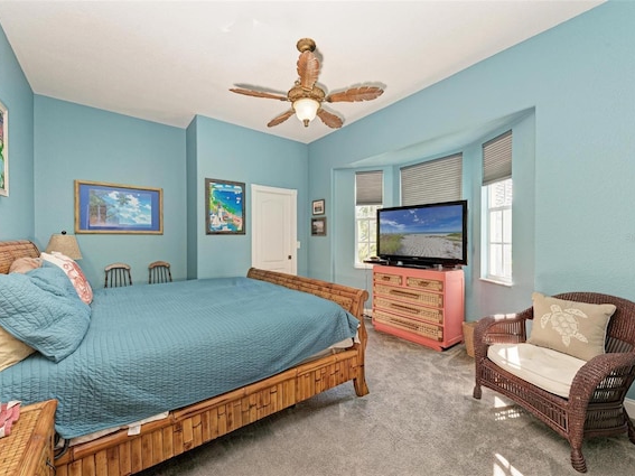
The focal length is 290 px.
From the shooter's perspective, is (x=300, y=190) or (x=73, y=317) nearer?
(x=73, y=317)

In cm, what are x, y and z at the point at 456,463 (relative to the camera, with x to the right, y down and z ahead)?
(77, 125, 161)

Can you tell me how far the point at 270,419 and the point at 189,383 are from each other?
0.82m

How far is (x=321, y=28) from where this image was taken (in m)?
2.23

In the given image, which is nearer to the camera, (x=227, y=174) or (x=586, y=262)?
(x=586, y=262)

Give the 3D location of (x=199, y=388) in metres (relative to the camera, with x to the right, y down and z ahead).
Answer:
(-0.62, 0.78, 1.46)

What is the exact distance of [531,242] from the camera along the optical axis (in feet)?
8.74

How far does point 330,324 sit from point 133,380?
1201mm

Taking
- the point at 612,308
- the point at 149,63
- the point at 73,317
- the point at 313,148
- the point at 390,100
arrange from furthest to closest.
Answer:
the point at 313,148, the point at 390,100, the point at 149,63, the point at 612,308, the point at 73,317

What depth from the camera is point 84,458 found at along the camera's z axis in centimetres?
119

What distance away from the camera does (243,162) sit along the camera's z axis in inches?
165

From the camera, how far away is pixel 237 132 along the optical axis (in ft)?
13.5

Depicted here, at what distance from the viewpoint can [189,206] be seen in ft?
13.2

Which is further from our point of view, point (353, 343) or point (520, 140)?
point (520, 140)

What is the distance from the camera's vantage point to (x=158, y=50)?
2415mm

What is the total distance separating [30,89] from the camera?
2.93m

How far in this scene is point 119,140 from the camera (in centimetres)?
360

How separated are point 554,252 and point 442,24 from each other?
200 cm

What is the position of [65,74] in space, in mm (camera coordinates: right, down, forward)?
(-2492, -1611, 2716)

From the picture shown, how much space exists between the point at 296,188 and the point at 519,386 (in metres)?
3.81

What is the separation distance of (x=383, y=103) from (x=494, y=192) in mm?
1693

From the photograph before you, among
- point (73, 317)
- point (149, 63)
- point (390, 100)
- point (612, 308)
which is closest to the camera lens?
point (73, 317)

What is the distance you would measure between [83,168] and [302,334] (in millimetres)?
3470
